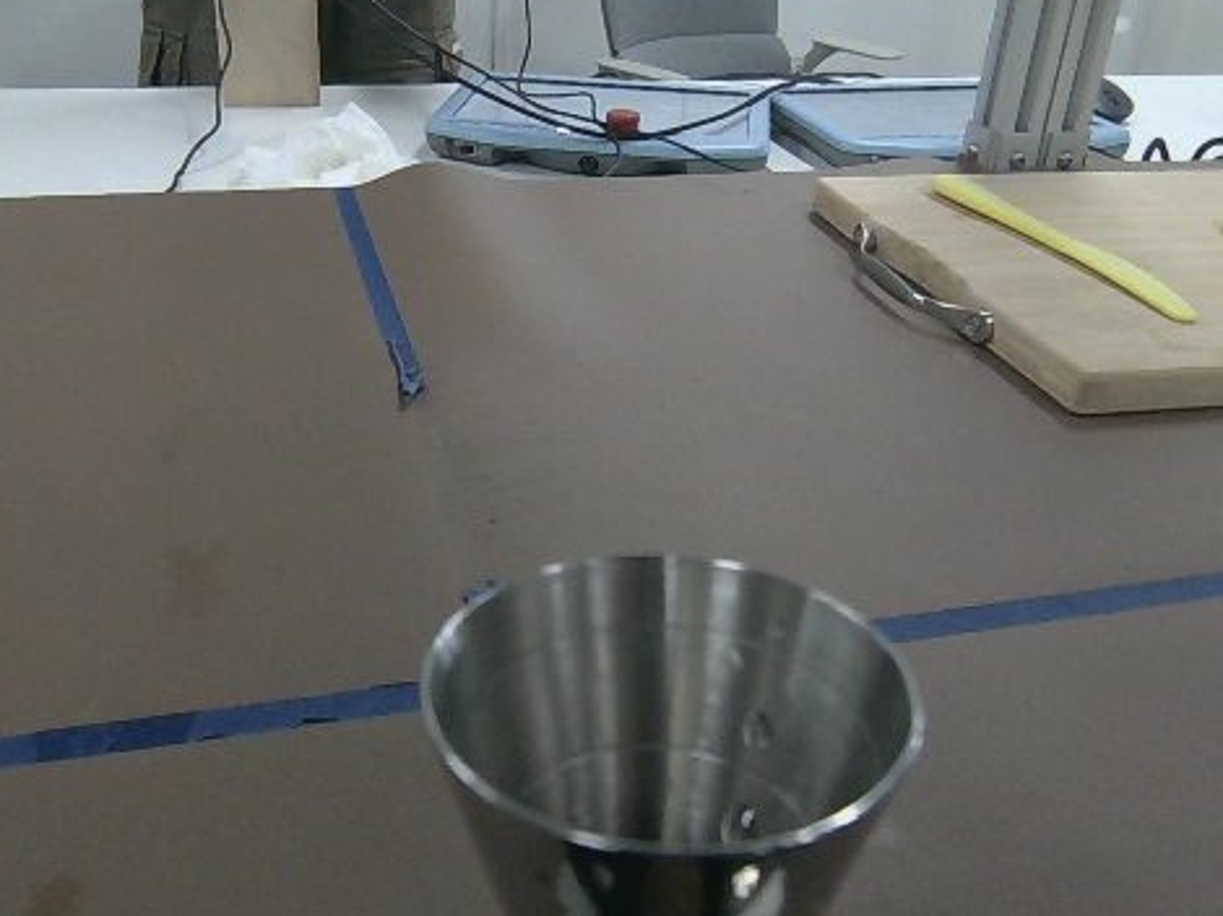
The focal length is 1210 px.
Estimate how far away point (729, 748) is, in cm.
18.7
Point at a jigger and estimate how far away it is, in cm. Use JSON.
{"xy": [675, 737], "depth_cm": 18.9}
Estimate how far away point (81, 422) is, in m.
0.403
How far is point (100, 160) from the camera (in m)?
1.008
